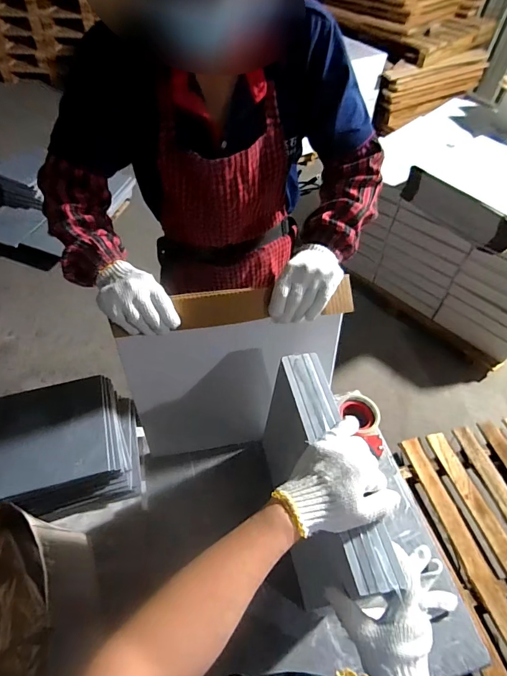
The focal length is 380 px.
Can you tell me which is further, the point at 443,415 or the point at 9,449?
the point at 443,415

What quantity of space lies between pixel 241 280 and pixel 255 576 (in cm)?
59.5

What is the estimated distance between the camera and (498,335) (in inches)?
66.13

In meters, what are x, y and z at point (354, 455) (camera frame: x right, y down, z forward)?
(0.116, 0.136, 0.442)

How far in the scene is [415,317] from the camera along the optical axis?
1799mm

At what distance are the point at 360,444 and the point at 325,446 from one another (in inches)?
1.95

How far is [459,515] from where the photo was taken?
1295 mm

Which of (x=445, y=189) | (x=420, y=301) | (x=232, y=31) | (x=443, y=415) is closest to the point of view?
(x=232, y=31)

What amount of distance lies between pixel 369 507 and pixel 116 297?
41.7 cm

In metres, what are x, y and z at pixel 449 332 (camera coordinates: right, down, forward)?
(0.893, -0.021, 1.801)

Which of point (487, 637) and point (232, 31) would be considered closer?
point (232, 31)

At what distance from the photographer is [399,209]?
164.9 centimetres

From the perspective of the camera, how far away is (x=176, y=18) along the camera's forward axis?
55.6cm

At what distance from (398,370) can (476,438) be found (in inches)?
16.89

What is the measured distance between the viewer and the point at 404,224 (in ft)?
5.527

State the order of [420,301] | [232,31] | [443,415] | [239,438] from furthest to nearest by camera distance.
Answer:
[420,301]
[443,415]
[239,438]
[232,31]

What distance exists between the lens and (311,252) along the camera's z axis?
611 mm

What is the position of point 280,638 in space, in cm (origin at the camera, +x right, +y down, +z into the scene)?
(4.5, 49.2, 60.8)

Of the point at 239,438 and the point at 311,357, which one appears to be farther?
the point at 239,438

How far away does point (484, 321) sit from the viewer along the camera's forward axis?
1683mm

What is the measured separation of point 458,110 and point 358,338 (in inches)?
55.76

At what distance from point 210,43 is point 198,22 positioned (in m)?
0.028

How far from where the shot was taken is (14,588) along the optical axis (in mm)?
639
